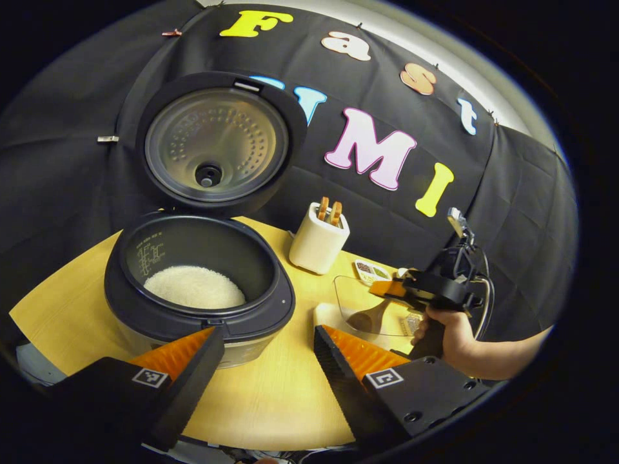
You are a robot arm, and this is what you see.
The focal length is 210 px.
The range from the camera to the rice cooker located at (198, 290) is 28.0 centimeters.
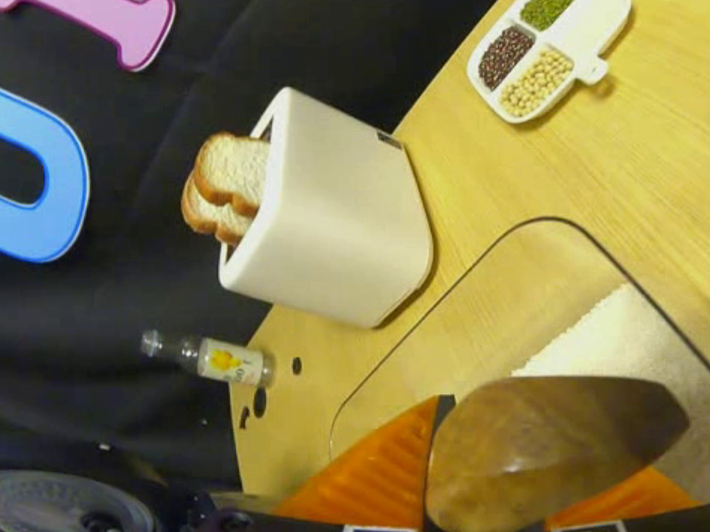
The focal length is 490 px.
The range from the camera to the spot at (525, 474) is 8.3 centimeters.
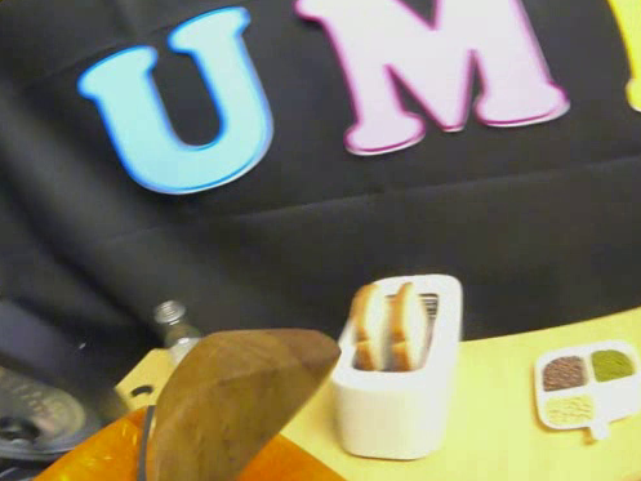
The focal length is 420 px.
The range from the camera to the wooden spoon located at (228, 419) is 7.9 centimeters.
